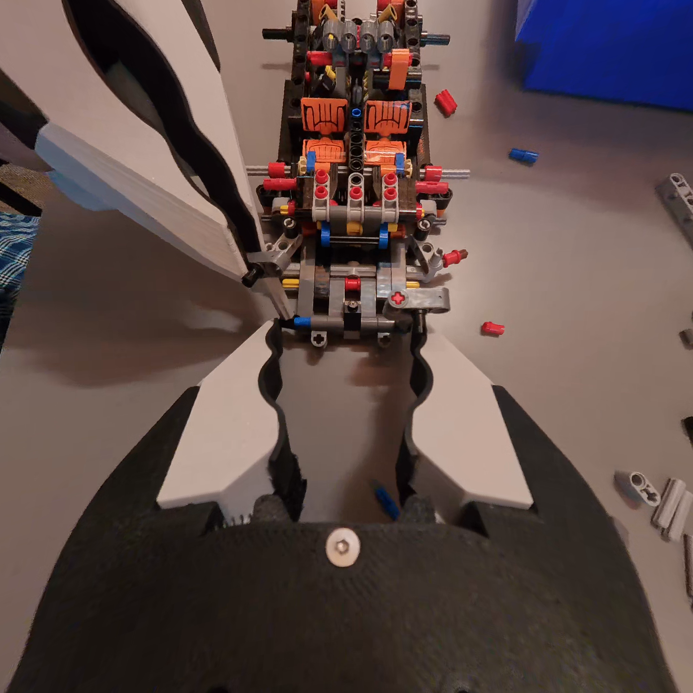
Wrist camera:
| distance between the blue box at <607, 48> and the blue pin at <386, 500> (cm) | 27.0 |
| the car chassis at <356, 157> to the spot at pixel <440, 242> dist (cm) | 6.5 |
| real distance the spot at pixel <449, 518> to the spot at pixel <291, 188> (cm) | 15.2 |
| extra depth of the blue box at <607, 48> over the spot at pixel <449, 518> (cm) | 9.5 |
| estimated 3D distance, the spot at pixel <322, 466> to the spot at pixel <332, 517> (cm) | 2.3 |
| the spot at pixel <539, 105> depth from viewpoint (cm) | 19.0 |
